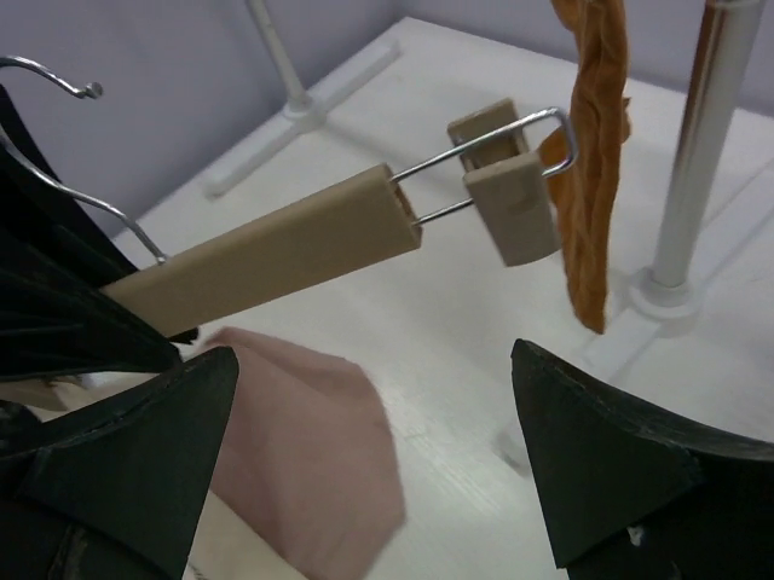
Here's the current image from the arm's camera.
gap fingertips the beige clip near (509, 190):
6 centimeters
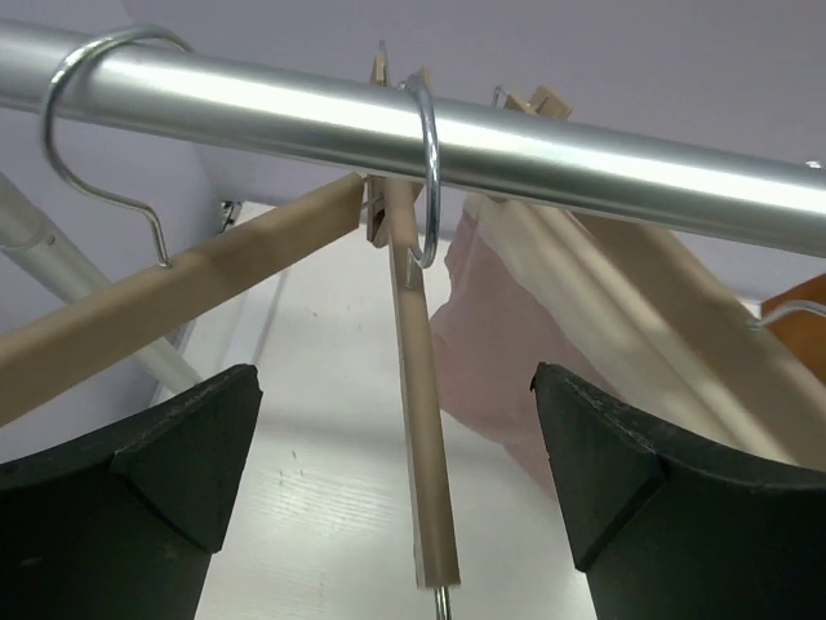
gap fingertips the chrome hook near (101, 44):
11 centimeters
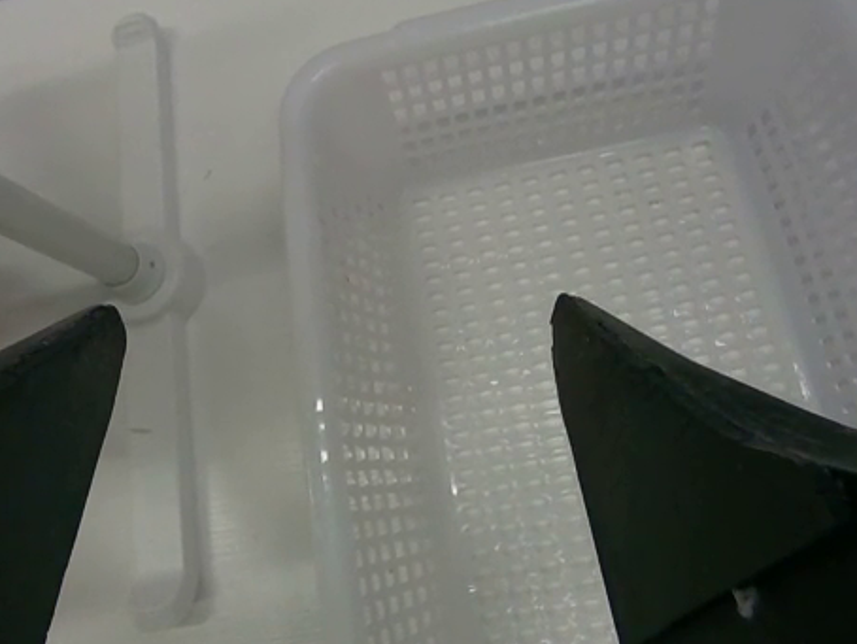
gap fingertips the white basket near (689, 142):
33 centimeters
